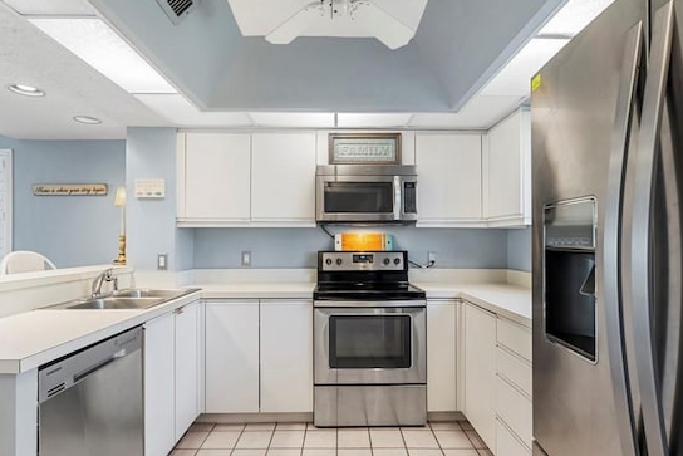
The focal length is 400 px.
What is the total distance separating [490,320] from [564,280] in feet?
3.85

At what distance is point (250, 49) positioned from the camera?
8.72ft

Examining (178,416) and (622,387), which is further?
(178,416)

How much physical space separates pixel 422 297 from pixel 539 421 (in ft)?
4.89

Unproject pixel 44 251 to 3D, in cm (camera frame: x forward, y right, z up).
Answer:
(391, -294, -24)

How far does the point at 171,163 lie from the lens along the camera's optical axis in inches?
116

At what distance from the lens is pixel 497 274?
3280mm

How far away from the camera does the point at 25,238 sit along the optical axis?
391cm

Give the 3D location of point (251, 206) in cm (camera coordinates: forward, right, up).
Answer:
(299, -67, 16)

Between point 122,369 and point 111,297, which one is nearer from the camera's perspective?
point 122,369

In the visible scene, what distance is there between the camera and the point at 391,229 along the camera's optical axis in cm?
326

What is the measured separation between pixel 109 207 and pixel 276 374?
8.39 feet

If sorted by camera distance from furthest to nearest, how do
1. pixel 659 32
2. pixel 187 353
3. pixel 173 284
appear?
pixel 173 284 → pixel 187 353 → pixel 659 32

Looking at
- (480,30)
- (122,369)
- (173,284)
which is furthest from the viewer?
(173,284)

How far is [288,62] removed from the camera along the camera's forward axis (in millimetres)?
2683

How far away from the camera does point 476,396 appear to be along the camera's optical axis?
2392mm

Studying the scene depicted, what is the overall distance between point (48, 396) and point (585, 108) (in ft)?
5.72

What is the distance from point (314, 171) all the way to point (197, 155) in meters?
0.87

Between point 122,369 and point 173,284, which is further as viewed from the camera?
point 173,284

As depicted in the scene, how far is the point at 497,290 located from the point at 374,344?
93 centimetres

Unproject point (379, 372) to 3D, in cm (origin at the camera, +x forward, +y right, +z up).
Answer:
(262, 25, -96)

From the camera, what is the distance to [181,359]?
7.72ft

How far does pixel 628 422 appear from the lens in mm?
724
